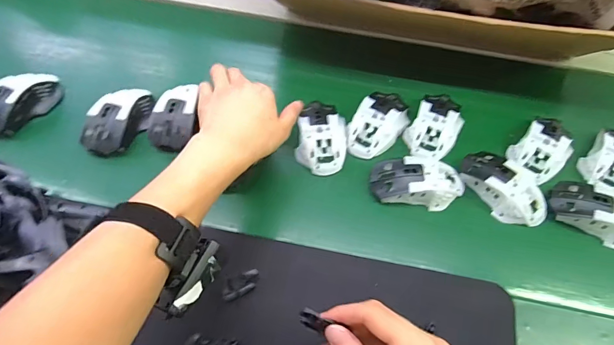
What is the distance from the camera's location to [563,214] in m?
0.424

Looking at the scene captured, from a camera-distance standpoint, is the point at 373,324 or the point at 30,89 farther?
the point at 30,89

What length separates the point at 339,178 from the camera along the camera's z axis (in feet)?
1.560

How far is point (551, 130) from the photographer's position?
463 mm

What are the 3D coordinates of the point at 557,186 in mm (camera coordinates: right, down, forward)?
(319, 18, 438)

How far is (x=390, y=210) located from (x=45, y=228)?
38.9cm

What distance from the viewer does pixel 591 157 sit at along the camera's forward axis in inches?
17.98

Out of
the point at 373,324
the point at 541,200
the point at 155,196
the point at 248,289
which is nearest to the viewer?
the point at 373,324

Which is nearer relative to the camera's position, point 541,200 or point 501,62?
point 541,200

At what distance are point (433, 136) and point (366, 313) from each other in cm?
28.8

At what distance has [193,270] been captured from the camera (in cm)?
32.4

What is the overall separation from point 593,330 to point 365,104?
14.41 inches

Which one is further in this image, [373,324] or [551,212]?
[551,212]

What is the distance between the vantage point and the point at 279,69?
717 millimetres

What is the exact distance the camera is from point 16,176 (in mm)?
452

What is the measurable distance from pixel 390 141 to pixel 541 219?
209 millimetres

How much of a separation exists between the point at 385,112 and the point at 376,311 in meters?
0.292

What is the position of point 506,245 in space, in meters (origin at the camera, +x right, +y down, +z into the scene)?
(0.245, 0.090, 0.426)

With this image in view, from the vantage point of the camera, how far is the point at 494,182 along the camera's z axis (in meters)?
0.429

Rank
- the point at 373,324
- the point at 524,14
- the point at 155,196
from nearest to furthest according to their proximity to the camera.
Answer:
1. the point at 373,324
2. the point at 155,196
3. the point at 524,14

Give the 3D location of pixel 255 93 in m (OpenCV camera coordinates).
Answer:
(-0.054, -0.086, 0.409)

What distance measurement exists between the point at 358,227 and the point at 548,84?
46.0cm

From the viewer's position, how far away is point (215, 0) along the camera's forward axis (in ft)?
2.439
